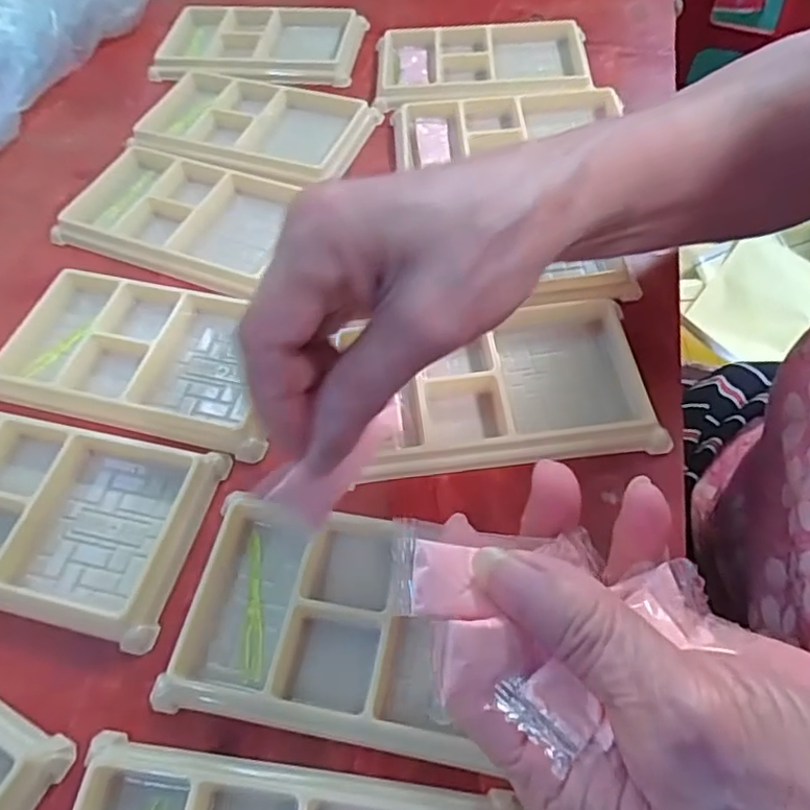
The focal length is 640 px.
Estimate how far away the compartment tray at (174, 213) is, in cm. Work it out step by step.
Opposite edges: (68, 204), (268, 265)
Physical span ≈ 11.3 cm
Apparent span = √((268 − 68)² + (265 − 204)²) = 209 px
Depth = focal length × physical span ÷ apparent span = 640 × 11.3 ÷ 209 = 34.6 cm
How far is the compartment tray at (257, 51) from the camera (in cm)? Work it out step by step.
Opposite edges: (160, 43), (359, 50)
Physical span ≈ 13.5 cm
Apparent span = √((359 − 160)² + (50 − 43)²) = 199 px
Depth = focal length × physical span ÷ apparent span = 640 × 13.5 ÷ 199 = 43.4 cm
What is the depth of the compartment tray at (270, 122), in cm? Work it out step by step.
Opposite edges: (149, 109), (362, 148)
Physical span ≈ 13.0 cm
Apparent span = √((362 − 149)² + (148 − 109)²) = 217 px
Depth = focal length × physical span ÷ apparent span = 640 × 13.0 ÷ 217 = 38.3 cm
